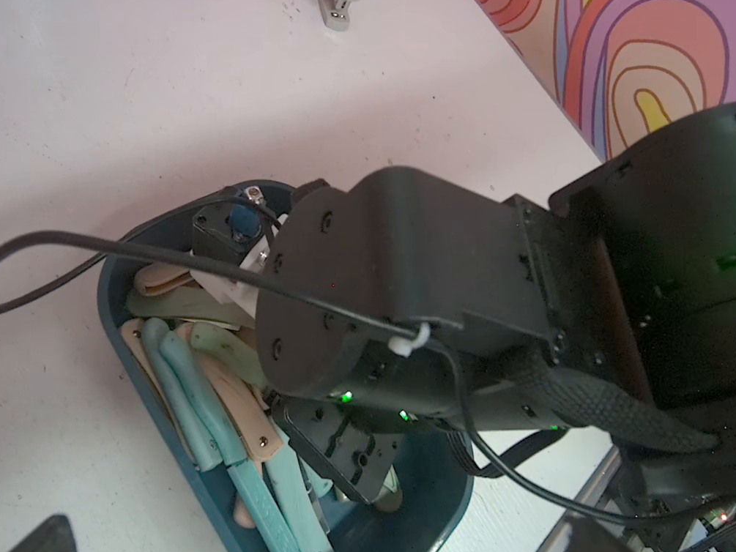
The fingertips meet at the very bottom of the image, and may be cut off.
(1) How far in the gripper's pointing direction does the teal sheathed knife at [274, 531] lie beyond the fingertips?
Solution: 133 mm
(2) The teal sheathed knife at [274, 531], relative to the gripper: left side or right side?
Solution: left
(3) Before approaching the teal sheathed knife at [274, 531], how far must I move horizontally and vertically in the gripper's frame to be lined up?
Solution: left 22 mm, then down 178 mm
